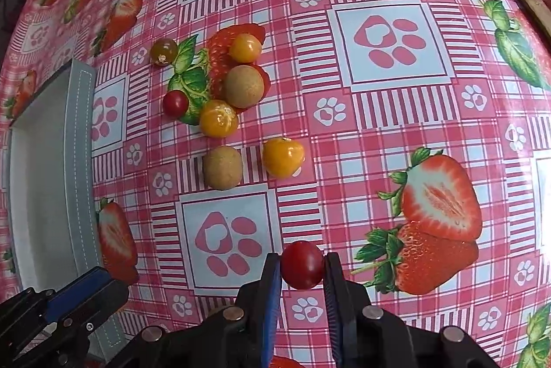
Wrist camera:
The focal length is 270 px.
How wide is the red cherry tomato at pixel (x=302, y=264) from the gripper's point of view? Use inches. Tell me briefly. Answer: The red cherry tomato at pixel (x=302, y=264) has a width of 0.7 inches.
